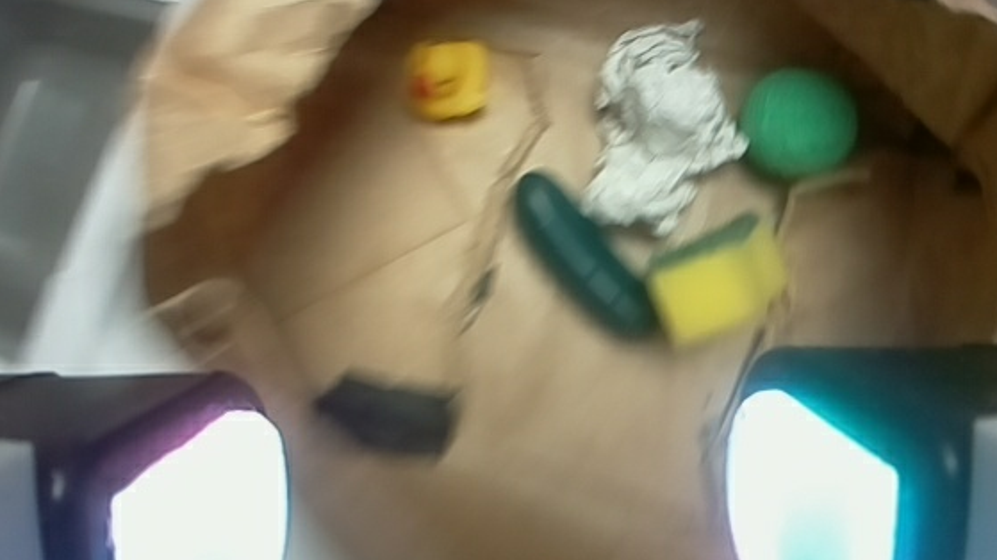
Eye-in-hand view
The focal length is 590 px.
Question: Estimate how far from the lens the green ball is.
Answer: About 20.0 cm.

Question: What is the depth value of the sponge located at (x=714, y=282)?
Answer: About 18.1 cm.

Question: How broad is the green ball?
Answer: About 3.9 cm.

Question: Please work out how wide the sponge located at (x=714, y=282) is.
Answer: About 3.0 cm.

